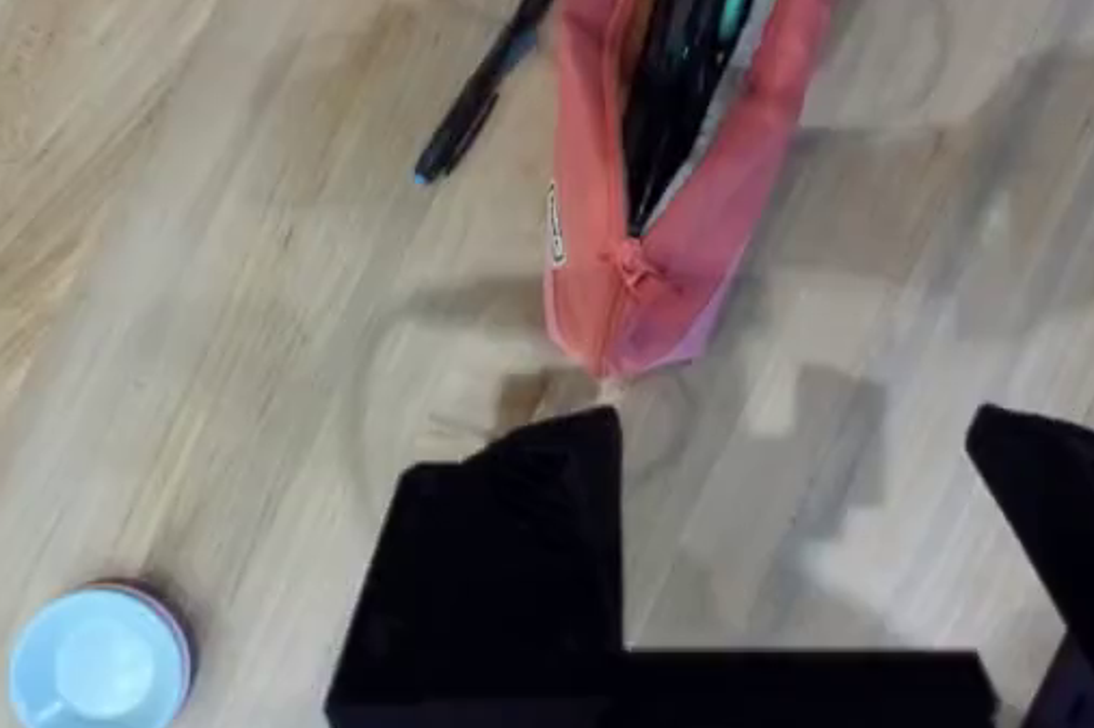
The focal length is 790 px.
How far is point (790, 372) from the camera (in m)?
0.39
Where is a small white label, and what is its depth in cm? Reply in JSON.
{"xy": [552, 204], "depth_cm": 36.2}
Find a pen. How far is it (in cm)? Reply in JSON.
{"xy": [452, 139], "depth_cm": 37.9}
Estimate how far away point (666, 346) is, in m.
0.36
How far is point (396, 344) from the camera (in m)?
0.39
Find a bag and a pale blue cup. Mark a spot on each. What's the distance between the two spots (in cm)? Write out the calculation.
Bag: at (634, 288), depth ≈ 30.6 cm
Pale blue cup: at (100, 655), depth ≈ 37.3 cm
Gap across the image ≈ 30.2 cm
Depth gap = 37.3 − 30.6 = 6.7 cm
Total distance = √(gap across the image² + depth gap²) = √(30.2² + 6.7²) = 30.9 cm
